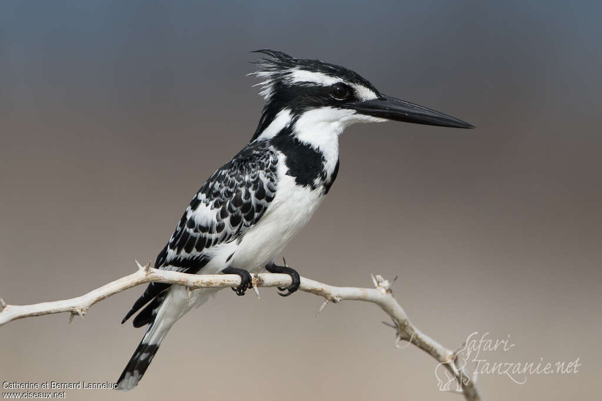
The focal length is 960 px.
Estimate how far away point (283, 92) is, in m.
0.502
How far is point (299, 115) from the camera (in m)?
0.496
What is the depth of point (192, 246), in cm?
50.6
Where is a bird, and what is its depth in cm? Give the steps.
Location: (266, 188)
Edge pixels: (116, 383), (359, 75)
Size in pixels = √((359 − 116)² + (383 − 75)²) = 392 px
Actual size ≈ 20.5 cm
Depth = focal length × actual size / size in pixels = 960 × 20.5 / 392 = 50.2 cm
